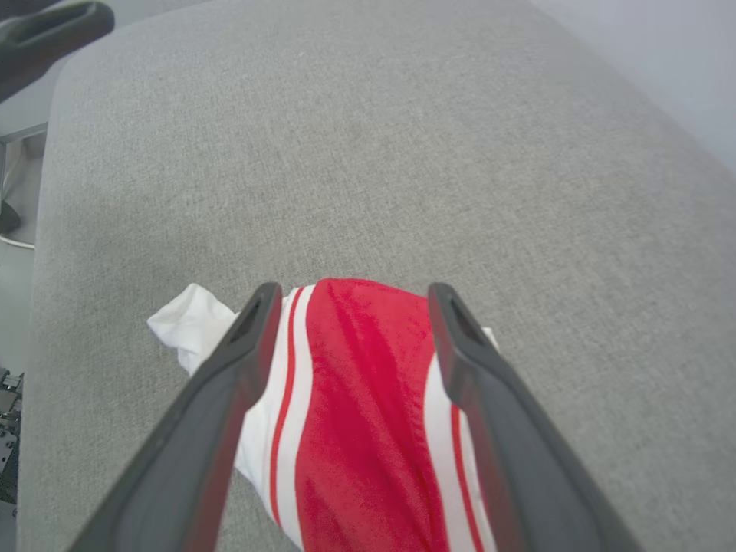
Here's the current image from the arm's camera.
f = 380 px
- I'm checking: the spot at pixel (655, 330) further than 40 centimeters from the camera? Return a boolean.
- False
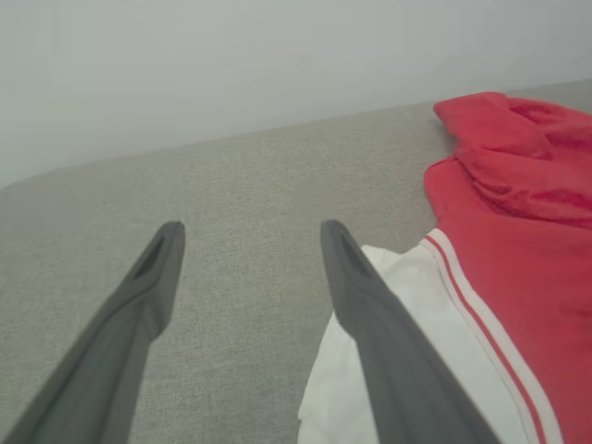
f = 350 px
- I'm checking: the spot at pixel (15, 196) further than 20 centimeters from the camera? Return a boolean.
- True
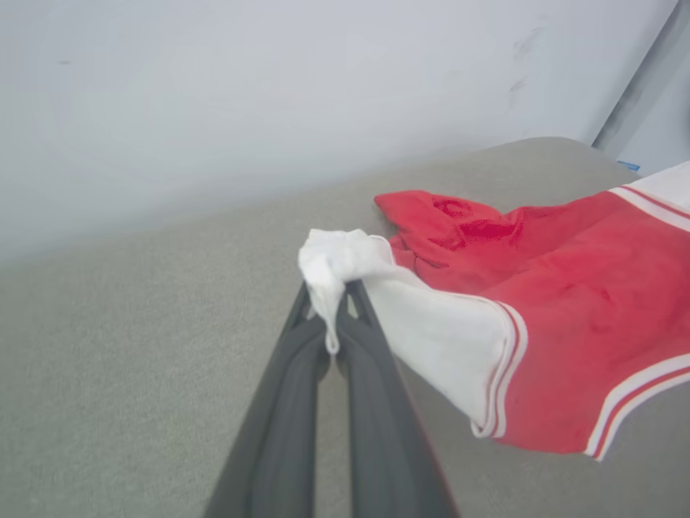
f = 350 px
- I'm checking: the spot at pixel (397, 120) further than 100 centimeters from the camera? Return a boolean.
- False
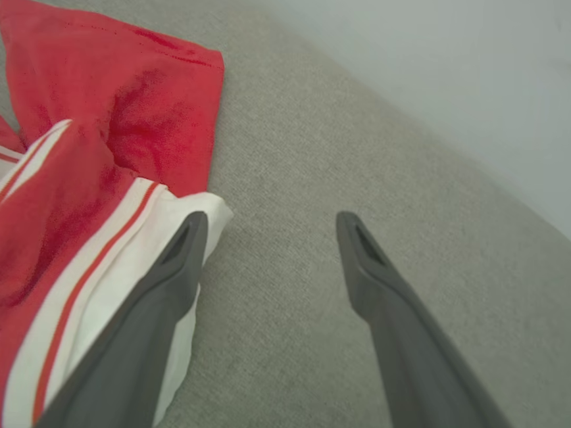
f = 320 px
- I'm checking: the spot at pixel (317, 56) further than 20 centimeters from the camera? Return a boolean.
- True
